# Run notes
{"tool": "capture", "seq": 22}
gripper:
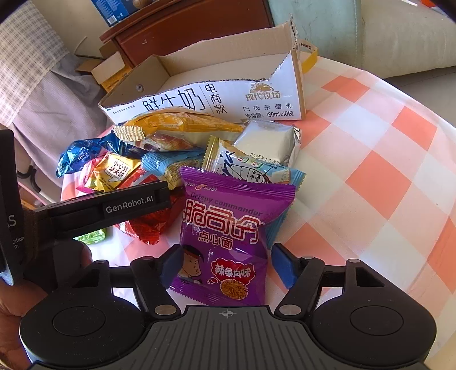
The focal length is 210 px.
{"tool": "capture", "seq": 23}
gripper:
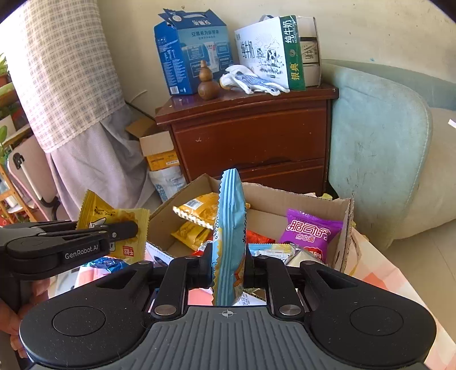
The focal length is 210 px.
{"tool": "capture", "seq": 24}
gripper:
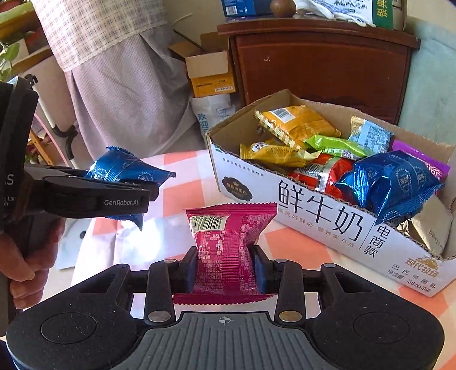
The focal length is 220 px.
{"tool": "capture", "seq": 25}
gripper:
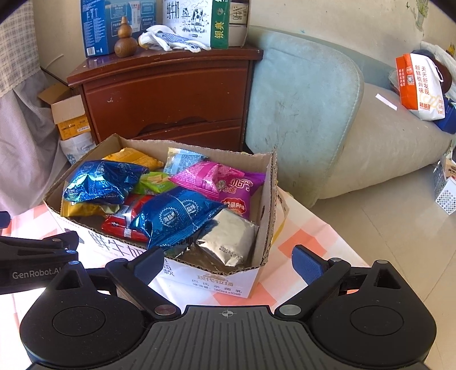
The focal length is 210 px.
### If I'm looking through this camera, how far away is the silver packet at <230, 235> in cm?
22.8 cm

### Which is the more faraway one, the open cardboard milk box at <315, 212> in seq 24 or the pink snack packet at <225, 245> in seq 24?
the open cardboard milk box

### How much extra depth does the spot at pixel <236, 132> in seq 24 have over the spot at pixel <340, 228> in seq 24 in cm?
8.8 cm

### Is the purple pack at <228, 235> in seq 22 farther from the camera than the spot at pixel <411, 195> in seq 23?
no

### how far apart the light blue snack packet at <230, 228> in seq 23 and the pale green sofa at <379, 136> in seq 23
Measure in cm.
42.1 cm

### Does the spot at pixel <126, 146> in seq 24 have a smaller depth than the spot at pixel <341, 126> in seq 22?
no

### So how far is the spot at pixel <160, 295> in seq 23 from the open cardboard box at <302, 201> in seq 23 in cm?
31.4 cm

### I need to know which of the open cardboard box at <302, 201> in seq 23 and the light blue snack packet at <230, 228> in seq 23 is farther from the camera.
the open cardboard box

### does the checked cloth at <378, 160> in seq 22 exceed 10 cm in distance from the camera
yes

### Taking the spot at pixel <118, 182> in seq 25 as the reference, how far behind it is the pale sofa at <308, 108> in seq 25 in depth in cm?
15.9 cm

